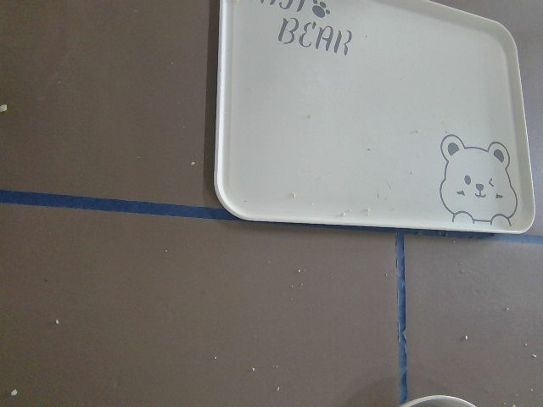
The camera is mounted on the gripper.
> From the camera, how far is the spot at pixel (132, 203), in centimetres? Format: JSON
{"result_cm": 31.9}
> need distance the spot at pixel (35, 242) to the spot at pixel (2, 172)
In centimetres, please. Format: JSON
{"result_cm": 5.7}
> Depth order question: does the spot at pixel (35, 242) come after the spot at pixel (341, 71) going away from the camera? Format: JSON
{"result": false}
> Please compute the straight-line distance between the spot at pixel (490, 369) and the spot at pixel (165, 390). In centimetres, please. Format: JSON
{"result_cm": 33.6}
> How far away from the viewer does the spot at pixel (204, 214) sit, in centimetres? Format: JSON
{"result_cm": 33.8}
